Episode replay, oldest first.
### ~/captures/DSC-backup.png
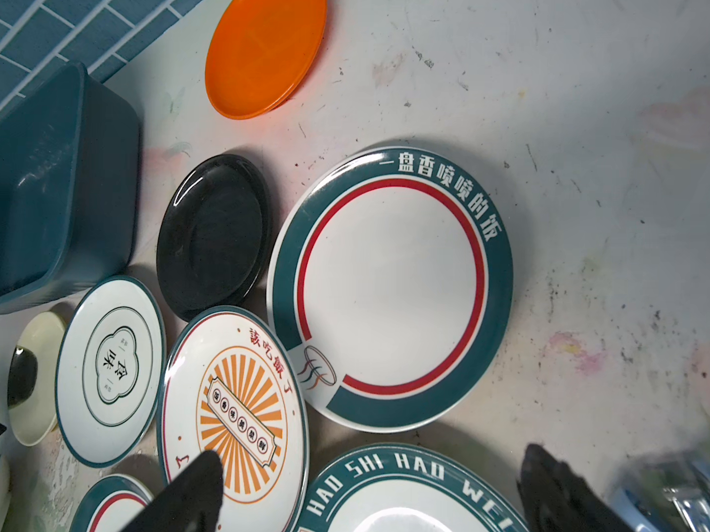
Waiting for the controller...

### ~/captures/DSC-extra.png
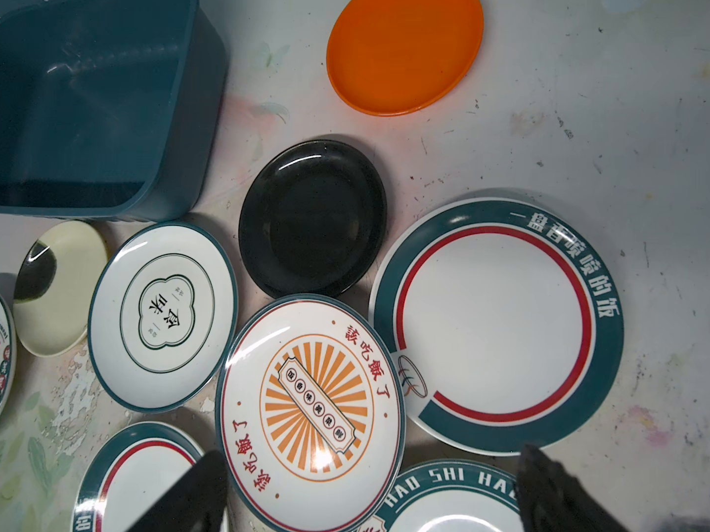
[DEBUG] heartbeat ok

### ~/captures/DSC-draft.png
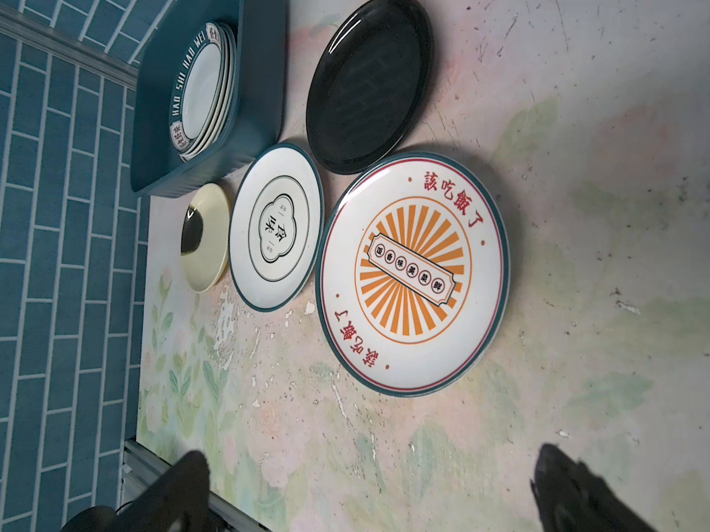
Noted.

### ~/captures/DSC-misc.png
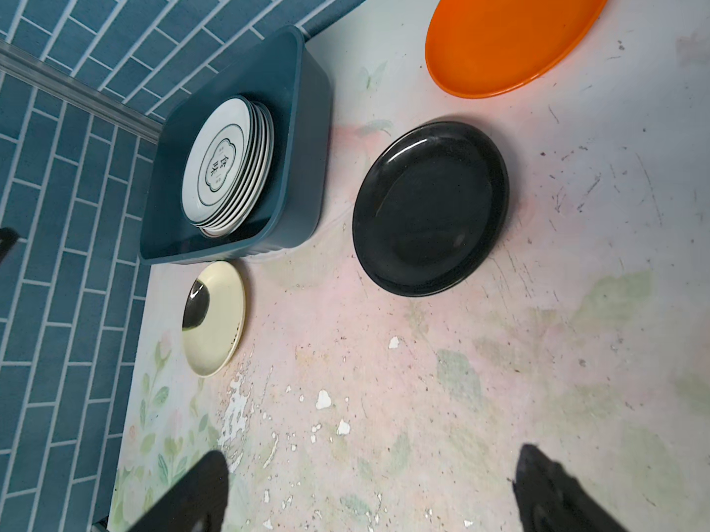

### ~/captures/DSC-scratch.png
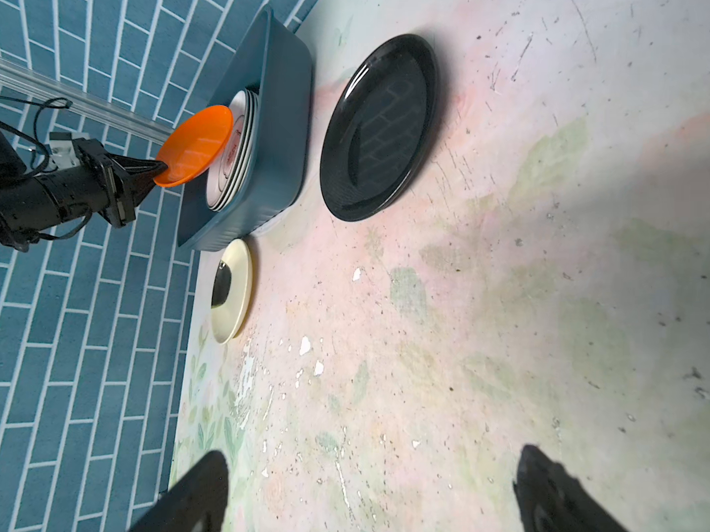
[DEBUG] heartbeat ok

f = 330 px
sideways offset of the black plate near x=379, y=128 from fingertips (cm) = right 1.7
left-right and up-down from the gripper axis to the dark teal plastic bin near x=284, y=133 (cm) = left 8.8; up 5.0
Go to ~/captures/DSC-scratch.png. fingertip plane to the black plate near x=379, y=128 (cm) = 26.1
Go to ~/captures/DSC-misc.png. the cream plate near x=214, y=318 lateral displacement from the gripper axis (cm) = left 21.2
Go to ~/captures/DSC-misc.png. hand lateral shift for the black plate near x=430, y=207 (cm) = right 6.3
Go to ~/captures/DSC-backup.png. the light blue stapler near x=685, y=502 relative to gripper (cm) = right 13.9; down 6.0; forward 2.4
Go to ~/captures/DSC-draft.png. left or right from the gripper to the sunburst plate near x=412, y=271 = right
